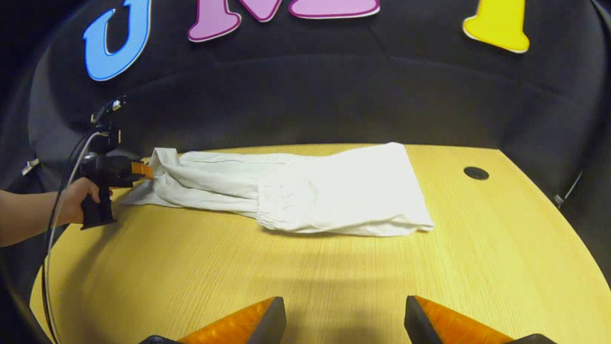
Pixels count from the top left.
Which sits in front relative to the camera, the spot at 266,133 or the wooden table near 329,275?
Out of the spot at 266,133 and the wooden table near 329,275, closest to the camera is the wooden table near 329,275.

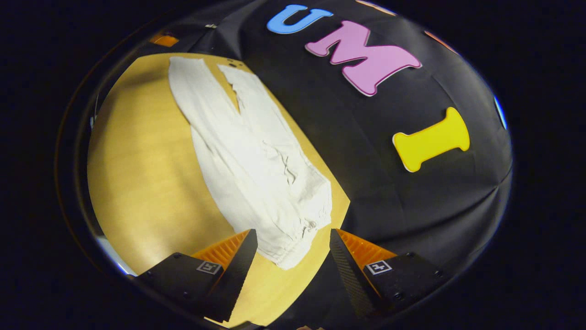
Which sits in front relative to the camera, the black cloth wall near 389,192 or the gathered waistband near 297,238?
Out of the black cloth wall near 389,192 and the gathered waistband near 297,238, closest to the camera is the gathered waistband.

